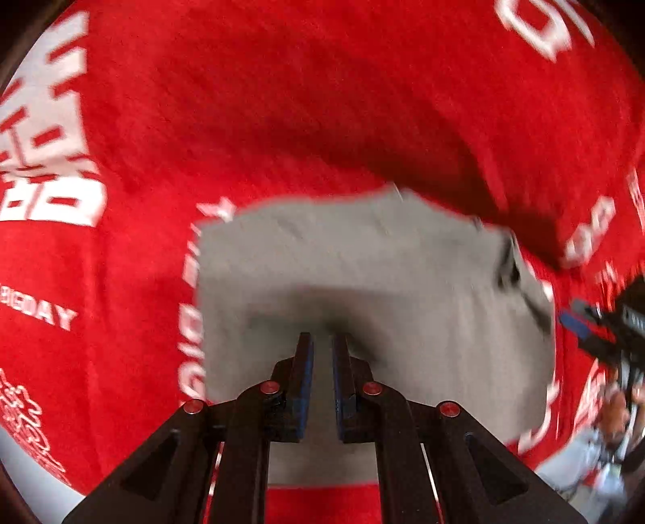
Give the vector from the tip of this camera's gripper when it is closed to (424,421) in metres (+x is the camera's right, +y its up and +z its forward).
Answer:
(0.035, -0.015, -0.061)

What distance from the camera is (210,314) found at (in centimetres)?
19.4

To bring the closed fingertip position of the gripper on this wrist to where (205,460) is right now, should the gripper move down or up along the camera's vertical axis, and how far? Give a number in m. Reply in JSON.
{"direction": "down", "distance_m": 0.024}

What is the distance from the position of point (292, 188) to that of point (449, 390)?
0.834 feet

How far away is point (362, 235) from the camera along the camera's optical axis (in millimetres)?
249

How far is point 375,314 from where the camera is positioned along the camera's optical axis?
0.733 feet

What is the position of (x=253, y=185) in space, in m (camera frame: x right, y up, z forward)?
(-0.071, 0.092, 0.243)

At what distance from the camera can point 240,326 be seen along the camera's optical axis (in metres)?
0.196

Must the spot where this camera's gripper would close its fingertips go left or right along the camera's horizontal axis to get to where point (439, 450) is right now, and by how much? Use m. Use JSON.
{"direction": "right", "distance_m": 0.037}

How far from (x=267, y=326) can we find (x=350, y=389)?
128mm

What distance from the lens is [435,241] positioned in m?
0.260

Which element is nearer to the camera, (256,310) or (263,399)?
(263,399)

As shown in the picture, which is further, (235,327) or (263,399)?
(235,327)

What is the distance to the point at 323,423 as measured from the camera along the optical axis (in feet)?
0.527

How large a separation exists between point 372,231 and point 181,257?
194mm

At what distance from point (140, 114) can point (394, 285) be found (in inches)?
12.20

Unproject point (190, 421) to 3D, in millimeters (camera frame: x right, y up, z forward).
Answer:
(-42, -48, 63)

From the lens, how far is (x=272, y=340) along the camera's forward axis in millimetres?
198

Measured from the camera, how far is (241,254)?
0.722ft

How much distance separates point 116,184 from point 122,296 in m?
0.138

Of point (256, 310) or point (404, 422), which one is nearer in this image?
point (404, 422)

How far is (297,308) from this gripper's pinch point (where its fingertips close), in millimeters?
86

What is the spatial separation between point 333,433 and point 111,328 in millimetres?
241

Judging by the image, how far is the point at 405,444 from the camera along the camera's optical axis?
0.057m

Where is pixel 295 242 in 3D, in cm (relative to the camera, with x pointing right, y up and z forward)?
(-2.5, 3.0, 23.4)
